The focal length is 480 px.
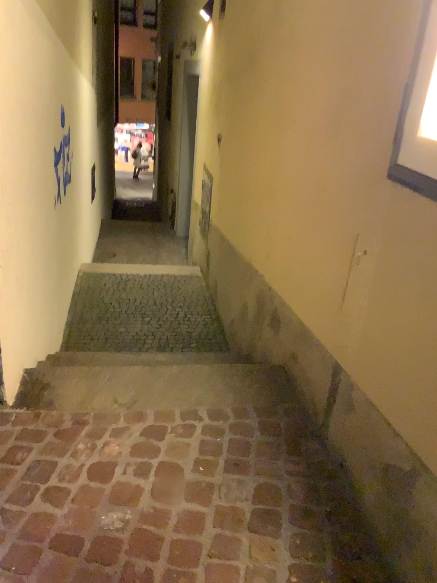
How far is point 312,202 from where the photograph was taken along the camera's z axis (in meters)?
2.10

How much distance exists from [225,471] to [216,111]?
12.6 feet

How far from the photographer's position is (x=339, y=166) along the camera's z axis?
180cm

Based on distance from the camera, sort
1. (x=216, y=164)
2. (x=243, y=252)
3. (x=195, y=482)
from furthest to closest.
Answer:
(x=216, y=164)
(x=243, y=252)
(x=195, y=482)

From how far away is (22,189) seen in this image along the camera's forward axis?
2115 mm

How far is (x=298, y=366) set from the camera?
223 cm

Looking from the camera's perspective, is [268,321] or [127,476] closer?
[127,476]

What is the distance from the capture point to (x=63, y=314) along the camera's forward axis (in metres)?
3.81

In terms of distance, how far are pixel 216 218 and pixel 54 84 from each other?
6.19 ft

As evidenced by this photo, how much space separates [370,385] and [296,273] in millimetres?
889

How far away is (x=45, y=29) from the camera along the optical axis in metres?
2.78

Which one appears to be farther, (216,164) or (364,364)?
(216,164)

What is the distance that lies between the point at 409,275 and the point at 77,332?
10.4 ft

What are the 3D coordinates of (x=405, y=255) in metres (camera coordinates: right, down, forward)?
(0.51, -0.08, 1.31)

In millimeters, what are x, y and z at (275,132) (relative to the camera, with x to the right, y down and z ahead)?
(316, -836, 2635)

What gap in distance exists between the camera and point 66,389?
2.13m

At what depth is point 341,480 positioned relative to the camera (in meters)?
1.69

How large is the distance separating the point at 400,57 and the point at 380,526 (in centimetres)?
135

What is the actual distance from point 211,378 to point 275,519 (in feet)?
3.00

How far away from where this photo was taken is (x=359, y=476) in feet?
5.09

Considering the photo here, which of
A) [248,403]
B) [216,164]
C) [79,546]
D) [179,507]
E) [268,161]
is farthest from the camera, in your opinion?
[216,164]

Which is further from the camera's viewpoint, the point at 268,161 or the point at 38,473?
the point at 268,161

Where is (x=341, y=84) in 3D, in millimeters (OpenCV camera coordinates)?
(457, -741, 1780)
